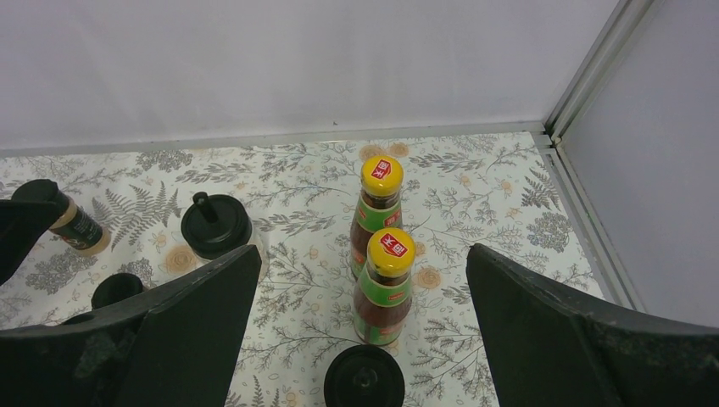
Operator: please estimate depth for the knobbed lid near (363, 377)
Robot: 26.8cm
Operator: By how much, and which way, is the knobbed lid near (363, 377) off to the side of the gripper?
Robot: right: 0.1cm
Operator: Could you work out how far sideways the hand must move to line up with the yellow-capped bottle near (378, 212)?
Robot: right: 1.3cm
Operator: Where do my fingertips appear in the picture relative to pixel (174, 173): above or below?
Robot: below
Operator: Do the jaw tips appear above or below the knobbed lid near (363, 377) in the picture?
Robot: above
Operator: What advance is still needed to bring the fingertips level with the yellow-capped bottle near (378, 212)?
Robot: 11.1cm
